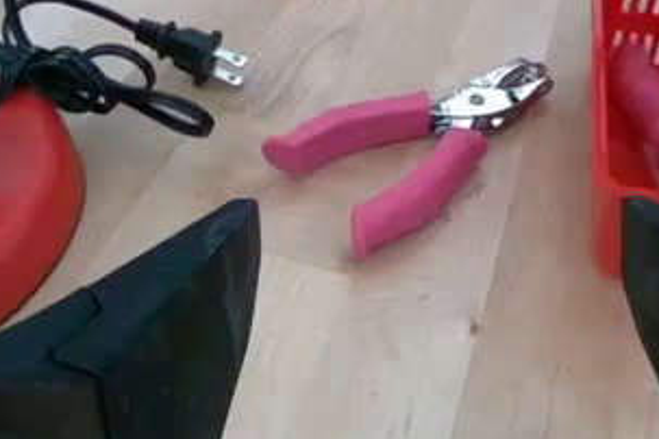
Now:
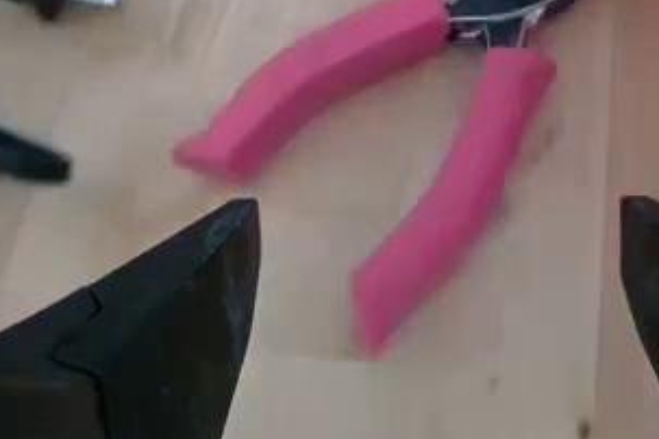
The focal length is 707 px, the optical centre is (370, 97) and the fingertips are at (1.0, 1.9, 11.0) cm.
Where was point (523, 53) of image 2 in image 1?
[468, 131]
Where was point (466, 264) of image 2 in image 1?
[418, 237]
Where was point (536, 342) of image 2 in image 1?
[453, 281]
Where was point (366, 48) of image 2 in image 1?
[381, 114]
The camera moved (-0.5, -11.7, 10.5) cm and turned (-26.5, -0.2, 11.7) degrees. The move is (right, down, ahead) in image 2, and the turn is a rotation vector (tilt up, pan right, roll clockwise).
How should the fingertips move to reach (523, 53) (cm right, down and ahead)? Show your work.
Same point in image 1: (468, 131)
Lens distortion: small
With the camera's turn undone = (468, 131) rotated by (26.5, 0.2, -11.7) degrees = (450, -236)
Parallax in y = -236 - 53 = -289 px
Pixels from centre = -236 - 97 = -333 px
Depth = (focal length * move down - pixels from centre * move ahead) / parallax = (707 * (-11.7) - (-333) * 10.5) / (-289) = (-8271.9 - (-3496.5)) / (-289) = -4775.4 / (-289) = 16.5 cm
Right of the camera = (x - centre x) * depth / focal length = (523 - 370) * 16.5 / 707 = 3.6 cm
Down from the camera = (y - centre y) * depth / focal length = (53 - 97) * 16.5 / 707 = -1.0 cm
Offset = (right, down, depth) - fingertips = (3.6, -1.0, 16.5) - (1.0, 1.9, 11.0) = (2.6, -2.9, 5.5) cm
Is that point where the fingertips would close? no
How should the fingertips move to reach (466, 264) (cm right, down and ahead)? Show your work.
Same point in image 1: (418, 237)
Lens distortion: small
With the camera's turn undone = (418, 237) rotated by (26.5, 0.2, -11.7) degrees = (415, -108)
Parallax in y = -108 - 264 = -372 px
Pixels from centre = -108 - 97 = -205 px
Depth = (focal length * move down - pixels from centre * move ahead) / parallax = (707 * (-11.7) - (-205) * 10.5) / (-372) = (-8271.9 - (-2152.5)) / (-372) = -6119.4 / (-372) = 16.4 cm
Right of the camera = (x - centre x) * depth / focal length = (466 - 370) * 16.4 / 707 = 2.2 cm
Down from the camera = (y - centre y) * depth / focal length = (264 - 97) * 16.4 / 707 = 3.9 cm
Offset = (right, down, depth) - fingertips = (2.2, 3.9, 16.4) - (1.0, 1.9, 11.0) = (1.2, 2.0, 5.4) cm
Is that point where the fingertips would close? no
